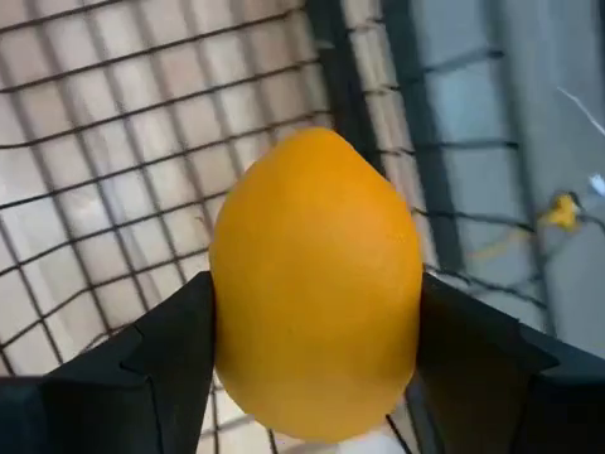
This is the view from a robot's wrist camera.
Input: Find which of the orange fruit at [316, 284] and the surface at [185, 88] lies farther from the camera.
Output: Farther: the surface at [185, 88]
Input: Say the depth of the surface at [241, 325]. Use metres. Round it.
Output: Close to 0.09 meters.
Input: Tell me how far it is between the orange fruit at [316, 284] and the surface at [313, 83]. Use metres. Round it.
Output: It's about 0.18 meters.
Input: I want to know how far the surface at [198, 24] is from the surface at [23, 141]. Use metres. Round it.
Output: That's roughly 0.11 meters.
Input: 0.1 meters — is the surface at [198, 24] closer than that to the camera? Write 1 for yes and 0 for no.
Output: 0
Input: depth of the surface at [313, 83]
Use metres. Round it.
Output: The depth is 0.24 meters.
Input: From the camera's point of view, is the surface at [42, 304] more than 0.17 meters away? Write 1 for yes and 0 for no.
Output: 1
